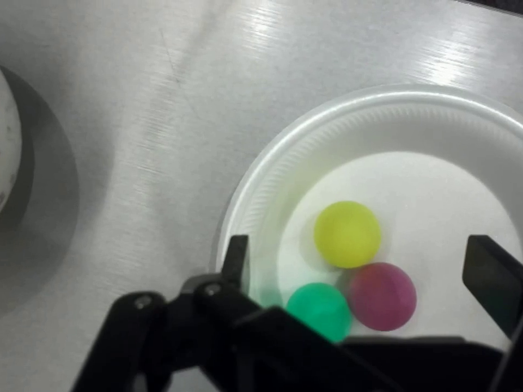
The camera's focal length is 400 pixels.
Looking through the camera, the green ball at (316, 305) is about 9 inches away.
